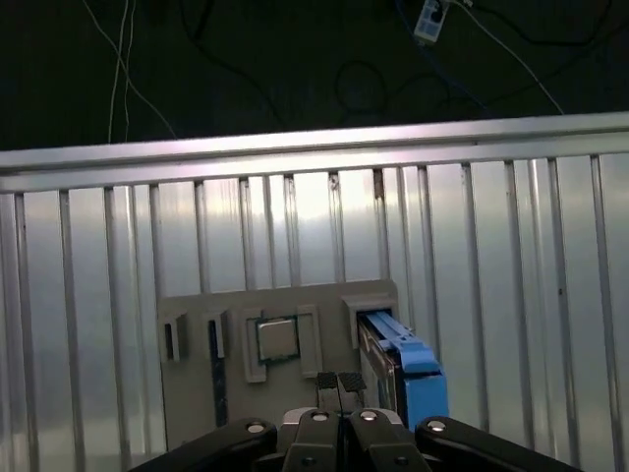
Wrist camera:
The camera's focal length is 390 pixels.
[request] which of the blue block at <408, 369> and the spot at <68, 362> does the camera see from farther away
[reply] the spot at <68, 362>
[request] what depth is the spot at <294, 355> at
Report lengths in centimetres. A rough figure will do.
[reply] 33 centimetres
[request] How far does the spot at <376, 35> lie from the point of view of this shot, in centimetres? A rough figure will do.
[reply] 118 centimetres
